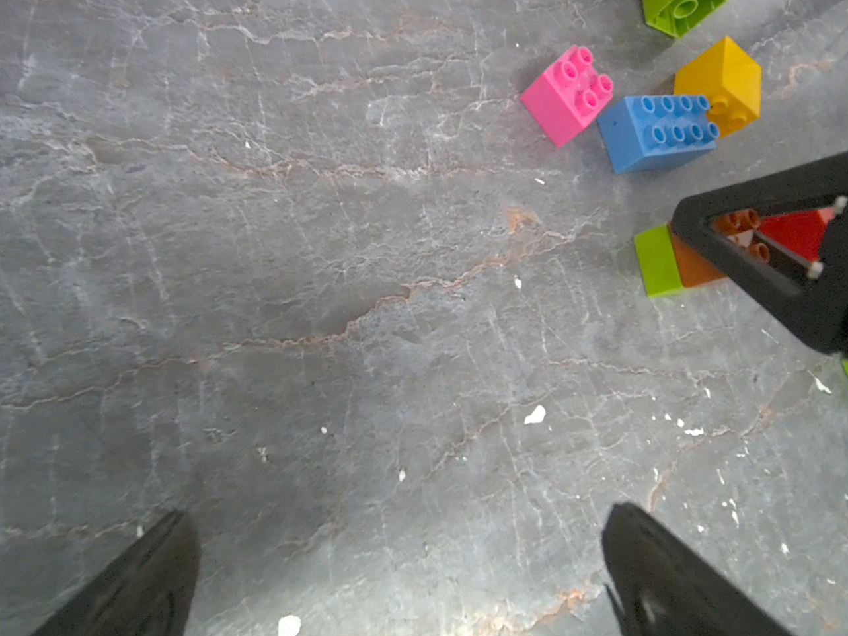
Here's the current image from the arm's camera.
Operator: If I push the blue brick at <659, 131> from its left side, will it move toward the centre or away from the centre of the photo?
Robot: away from the centre
Operator: If we keep only the pixel columns to the left of the yellow brick at <725, 77>'s center, is the pink square brick at <566, 98>'s center kept?
Robot: yes
Operator: Is nudging the blue brick at <659, 131> to the right in the camera frame the way to close the gap between it and the gripper?
Robot: no
Operator: Rotating the image by a half turn, which half holds the pink square brick at <566, 98>, left or right?
Robot: left
Operator: Using clock directions with 12 straight ahead, is the yellow brick at <725, 77> nearer 3 o'clock or 9 o'clock for someone in front of the camera facing it?
Robot: 9 o'clock
